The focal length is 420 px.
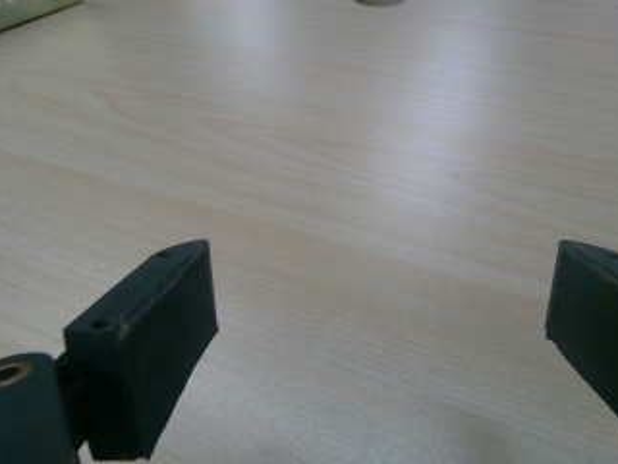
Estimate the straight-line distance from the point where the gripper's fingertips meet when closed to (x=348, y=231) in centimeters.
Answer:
6.5

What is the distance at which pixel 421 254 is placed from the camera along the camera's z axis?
164 millimetres

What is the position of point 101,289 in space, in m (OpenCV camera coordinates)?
(-0.077, 0.021, 0.163)

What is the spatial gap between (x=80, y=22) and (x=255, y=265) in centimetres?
34.2

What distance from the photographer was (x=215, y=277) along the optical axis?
162 mm

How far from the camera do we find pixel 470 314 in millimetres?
143

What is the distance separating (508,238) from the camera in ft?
0.55

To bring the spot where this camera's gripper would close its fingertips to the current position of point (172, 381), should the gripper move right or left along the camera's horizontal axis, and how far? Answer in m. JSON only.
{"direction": "left", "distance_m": 0.042}

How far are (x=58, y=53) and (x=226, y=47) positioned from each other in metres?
0.13

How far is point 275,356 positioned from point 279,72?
21.5 cm

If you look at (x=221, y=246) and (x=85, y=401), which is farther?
(x=221, y=246)

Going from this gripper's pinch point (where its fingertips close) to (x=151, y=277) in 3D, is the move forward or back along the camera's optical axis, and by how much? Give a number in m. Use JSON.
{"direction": "back", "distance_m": 0.032}

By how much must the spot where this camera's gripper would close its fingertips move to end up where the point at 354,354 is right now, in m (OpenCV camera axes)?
(-0.003, 0.033, 0.024)

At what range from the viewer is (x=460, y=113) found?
24.1 centimetres

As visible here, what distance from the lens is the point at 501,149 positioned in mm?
212

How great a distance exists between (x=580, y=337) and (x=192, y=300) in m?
0.08

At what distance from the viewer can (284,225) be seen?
181mm

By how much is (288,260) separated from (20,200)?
13.3cm

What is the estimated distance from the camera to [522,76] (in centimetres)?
27.1

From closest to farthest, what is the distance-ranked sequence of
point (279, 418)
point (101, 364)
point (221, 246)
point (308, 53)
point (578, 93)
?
point (101, 364)
point (279, 418)
point (221, 246)
point (578, 93)
point (308, 53)

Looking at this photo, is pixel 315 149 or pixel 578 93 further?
pixel 578 93

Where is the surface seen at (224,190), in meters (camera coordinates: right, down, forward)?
(-0.039, -0.019, 0.201)

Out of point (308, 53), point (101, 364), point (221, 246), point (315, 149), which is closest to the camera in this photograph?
point (101, 364)

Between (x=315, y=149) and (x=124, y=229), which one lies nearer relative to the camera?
(x=124, y=229)

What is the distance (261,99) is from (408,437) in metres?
0.21

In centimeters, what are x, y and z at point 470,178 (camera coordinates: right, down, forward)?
(7.8, -2.6, 19.6)

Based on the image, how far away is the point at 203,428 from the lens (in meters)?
0.12
